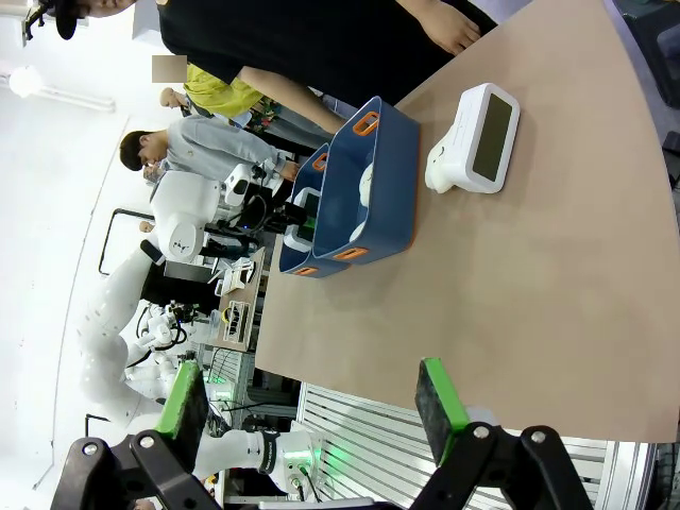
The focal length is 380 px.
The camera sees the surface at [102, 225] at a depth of 4.5 m.
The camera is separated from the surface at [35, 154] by 3.9 m.
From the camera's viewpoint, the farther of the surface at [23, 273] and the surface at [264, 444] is the surface at [23, 273].
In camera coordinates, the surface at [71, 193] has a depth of 4.2 m.
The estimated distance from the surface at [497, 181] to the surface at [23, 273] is 5.3 m.
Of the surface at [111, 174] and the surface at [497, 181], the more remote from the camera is the surface at [111, 174].
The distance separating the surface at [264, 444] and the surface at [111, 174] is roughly 5.0 m.
